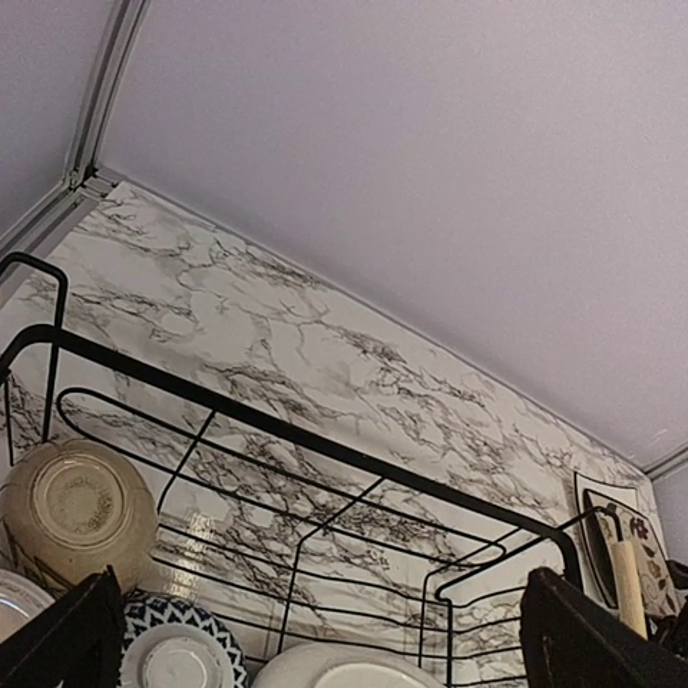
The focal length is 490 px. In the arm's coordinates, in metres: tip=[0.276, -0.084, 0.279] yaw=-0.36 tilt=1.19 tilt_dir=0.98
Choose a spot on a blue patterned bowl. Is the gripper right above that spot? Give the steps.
Blue patterned bowl: pixel (178, 645)
Where the gripper would land: (145, 650)
Error right in the picture ≈ 0.019 m
Error up in the picture ≈ 0.006 m
Picture right, in the arm's axes = (cos(yaw), sin(yaw)) = (cos(-0.36), sin(-0.36)) = (0.936, -0.352)
Picture up, in the arm's axes = (-sin(yaw), cos(yaw)) = (0.352, 0.936)
Move = error right × picture right + error up × picture up = 0.019 × (0.936, -0.352) + 0.006 × (0.352, 0.936) = (0.020, -0.001) m
New position = tip + move = (0.276, -0.084) + (0.020, -0.001) = (0.296, -0.085) m
Length of the move = √(0.020² + (-0.001)²) = 0.02002 m
Lined up (within 0.02 m)? 0.02002 ≥ 0.02, so no
